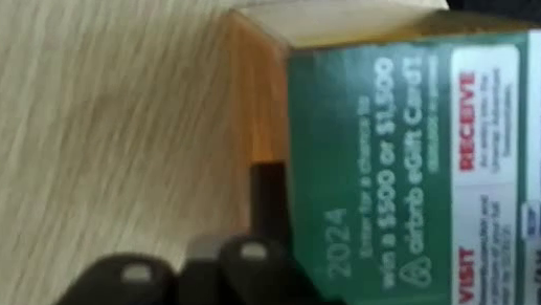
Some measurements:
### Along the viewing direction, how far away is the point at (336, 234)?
13.9 centimetres

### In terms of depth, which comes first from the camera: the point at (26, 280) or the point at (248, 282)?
The point at (248, 282)

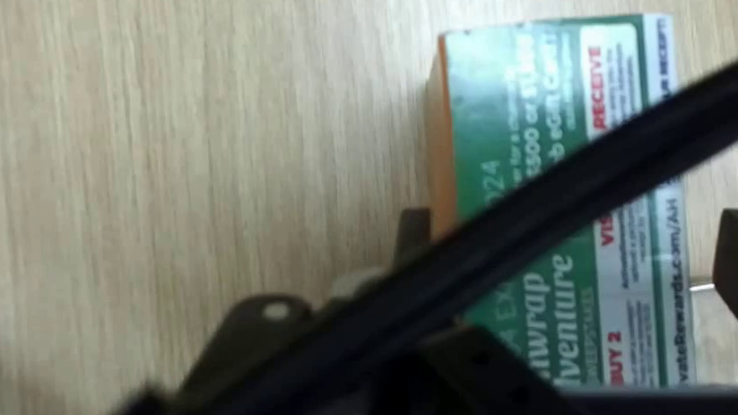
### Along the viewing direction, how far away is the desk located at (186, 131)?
26.1 centimetres

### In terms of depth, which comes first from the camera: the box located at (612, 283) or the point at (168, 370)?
The box located at (612, 283)

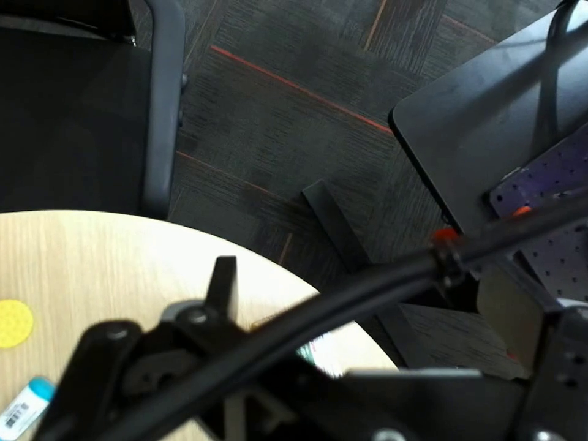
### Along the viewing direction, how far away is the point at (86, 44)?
75.2 centimetres

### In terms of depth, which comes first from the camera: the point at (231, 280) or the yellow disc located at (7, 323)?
The point at (231, 280)

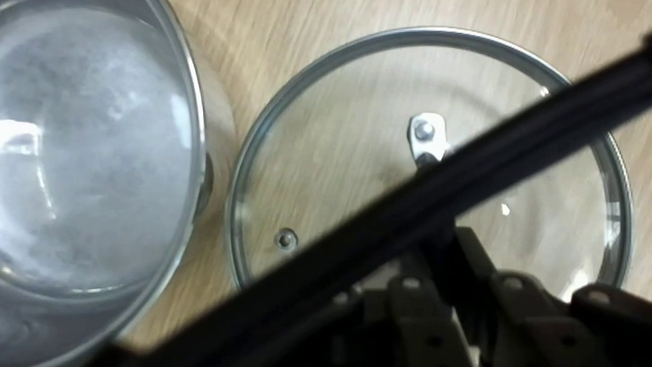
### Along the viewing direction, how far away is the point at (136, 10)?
25.9 centimetres

